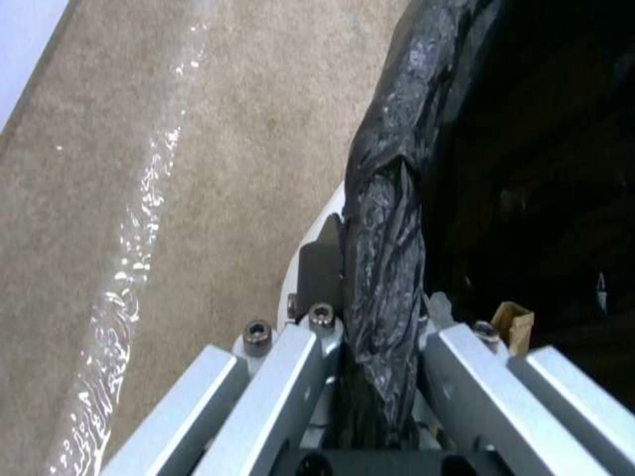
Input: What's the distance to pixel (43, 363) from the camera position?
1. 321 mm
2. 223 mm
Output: 1
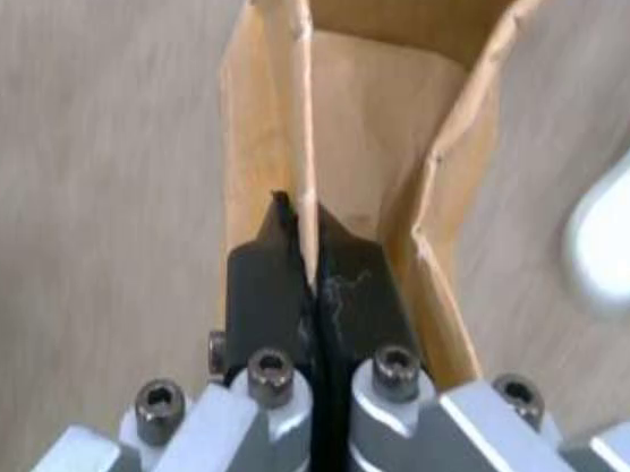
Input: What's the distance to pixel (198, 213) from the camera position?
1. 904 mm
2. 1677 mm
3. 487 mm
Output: 3
